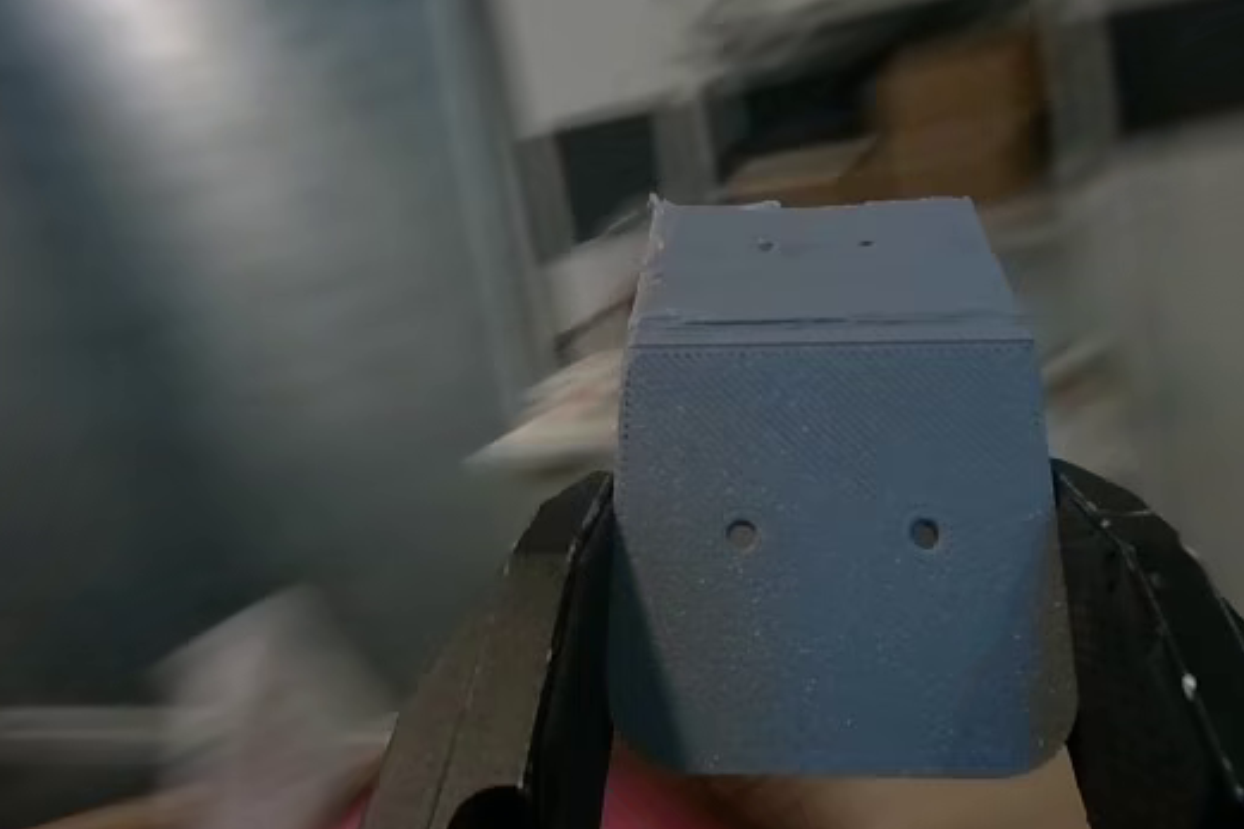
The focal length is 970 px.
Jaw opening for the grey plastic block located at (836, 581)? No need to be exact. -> Probably around 4 cm.
